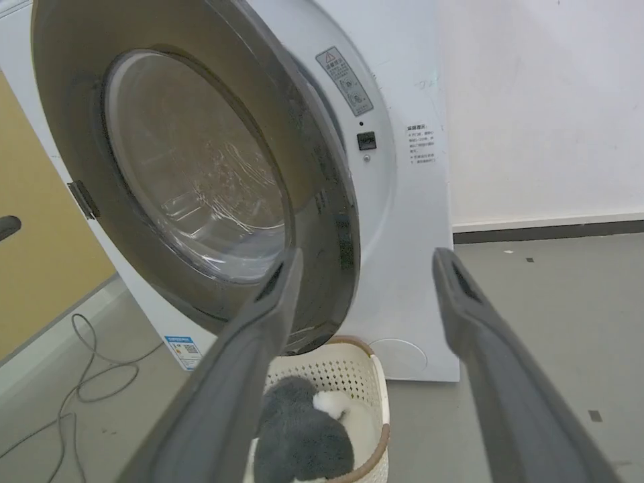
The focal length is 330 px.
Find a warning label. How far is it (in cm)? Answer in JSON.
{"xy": [330, 59], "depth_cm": 37.7}
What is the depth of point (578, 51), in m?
0.737
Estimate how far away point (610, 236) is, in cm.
93.6
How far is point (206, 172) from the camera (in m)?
0.514
